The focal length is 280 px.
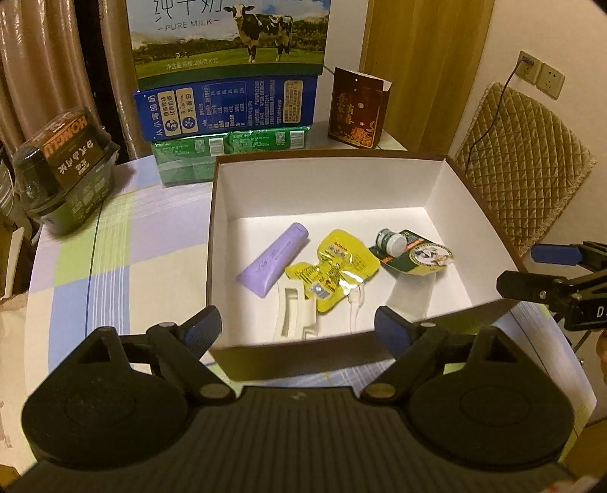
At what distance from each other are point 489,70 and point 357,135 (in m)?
0.634

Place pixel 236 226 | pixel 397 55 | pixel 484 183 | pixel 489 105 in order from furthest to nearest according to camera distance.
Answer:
pixel 484 183
pixel 489 105
pixel 397 55
pixel 236 226

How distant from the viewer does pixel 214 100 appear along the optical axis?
0.372 meters

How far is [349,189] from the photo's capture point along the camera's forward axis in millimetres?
414

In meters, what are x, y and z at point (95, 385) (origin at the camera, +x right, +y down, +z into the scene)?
(-0.051, 0.036, 0.051)

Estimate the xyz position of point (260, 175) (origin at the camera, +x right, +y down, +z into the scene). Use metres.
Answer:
(-0.051, -0.089, 0.371)

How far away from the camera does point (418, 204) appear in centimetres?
46.4

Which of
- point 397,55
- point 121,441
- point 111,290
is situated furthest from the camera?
point 397,55

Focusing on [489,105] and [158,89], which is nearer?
[158,89]

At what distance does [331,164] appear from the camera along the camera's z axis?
37.5cm

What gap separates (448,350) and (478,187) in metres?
0.948

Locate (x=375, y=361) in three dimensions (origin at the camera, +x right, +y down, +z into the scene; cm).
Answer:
(8.8, 13.7, 29.5)

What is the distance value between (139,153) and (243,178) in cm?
117.0

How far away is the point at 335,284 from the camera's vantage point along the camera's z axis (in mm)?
349

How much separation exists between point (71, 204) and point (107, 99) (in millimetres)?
1057

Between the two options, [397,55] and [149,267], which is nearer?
[149,267]

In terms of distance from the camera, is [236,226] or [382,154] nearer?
[382,154]

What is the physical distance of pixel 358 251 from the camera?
0.368m

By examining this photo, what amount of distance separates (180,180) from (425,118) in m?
0.755

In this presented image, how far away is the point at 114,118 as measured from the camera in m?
1.096

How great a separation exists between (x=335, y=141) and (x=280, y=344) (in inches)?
19.96

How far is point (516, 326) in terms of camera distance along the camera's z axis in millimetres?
325

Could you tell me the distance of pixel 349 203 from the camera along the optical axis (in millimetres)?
440
